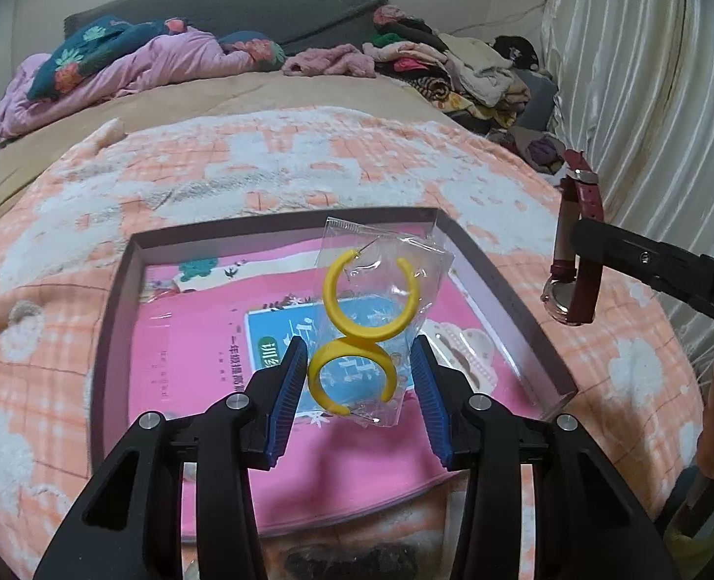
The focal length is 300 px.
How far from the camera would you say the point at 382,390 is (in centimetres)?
12.3

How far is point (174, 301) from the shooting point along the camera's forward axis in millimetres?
211

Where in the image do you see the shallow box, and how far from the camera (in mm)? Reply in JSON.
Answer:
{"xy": [112, 303], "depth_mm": 161}

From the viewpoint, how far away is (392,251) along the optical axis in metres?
0.113

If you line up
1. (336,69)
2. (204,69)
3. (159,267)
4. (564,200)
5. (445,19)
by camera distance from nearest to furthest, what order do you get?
(564,200) < (159,267) < (204,69) < (336,69) < (445,19)

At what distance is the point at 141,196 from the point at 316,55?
1.217 m

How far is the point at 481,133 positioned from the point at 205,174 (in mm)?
1570

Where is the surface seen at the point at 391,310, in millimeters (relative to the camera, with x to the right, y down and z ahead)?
(13, 8, 114)

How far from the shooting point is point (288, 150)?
1.432 feet

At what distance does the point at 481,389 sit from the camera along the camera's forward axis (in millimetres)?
173

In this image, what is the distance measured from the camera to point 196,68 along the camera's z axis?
860mm

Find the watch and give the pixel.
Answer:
(576,264)

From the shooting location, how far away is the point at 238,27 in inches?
44.50

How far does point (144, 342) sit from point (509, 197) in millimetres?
526

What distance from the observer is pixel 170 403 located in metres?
0.157

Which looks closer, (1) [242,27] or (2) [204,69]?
(2) [204,69]

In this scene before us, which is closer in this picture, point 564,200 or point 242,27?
point 564,200

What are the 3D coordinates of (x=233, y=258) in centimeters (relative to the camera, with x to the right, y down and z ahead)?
(-10.9, -2.7, 25.2)

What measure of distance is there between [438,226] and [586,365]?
0.212 m
